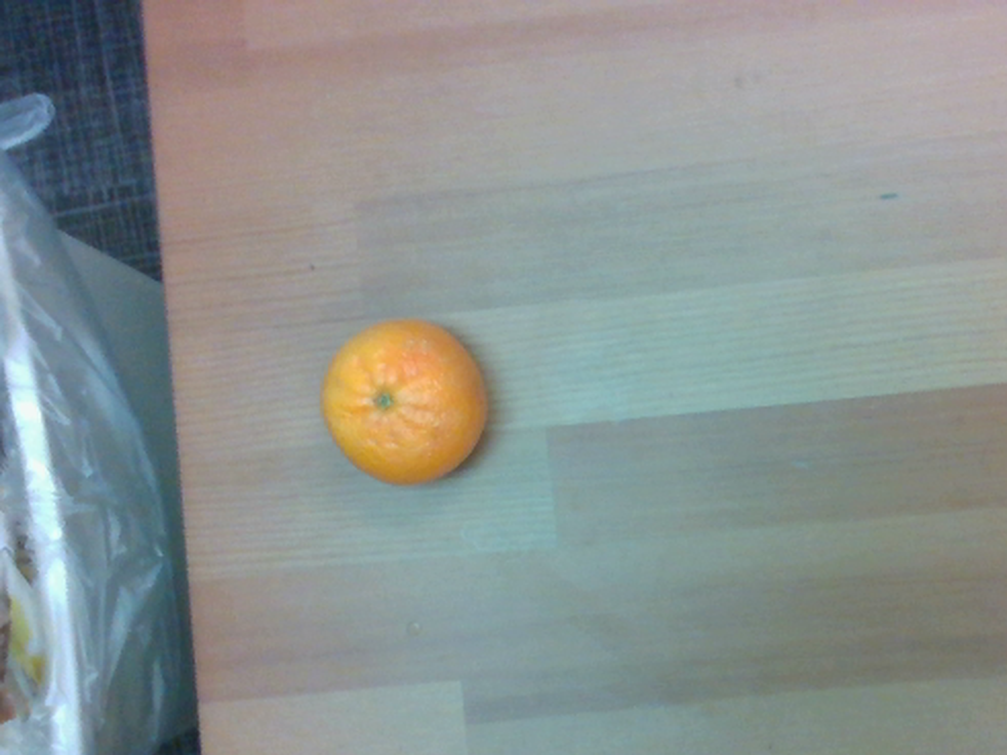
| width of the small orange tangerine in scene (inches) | 2.2 |
